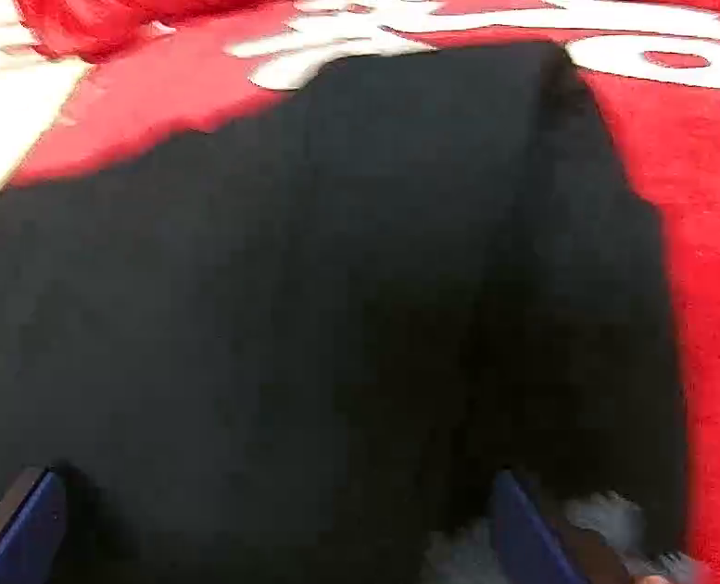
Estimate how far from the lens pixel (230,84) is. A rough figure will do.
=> Its depth is about 36 centimeters.
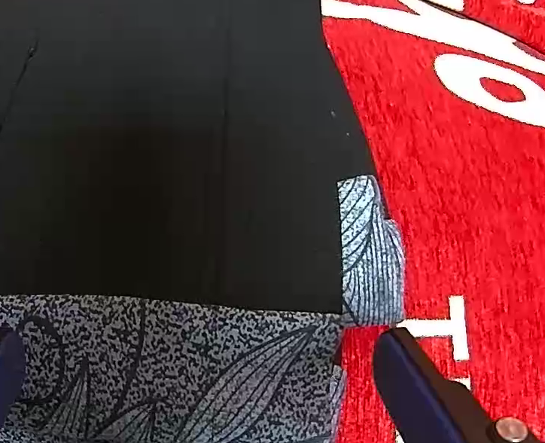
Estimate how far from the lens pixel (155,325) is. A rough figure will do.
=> Its depth is about 13 centimeters.
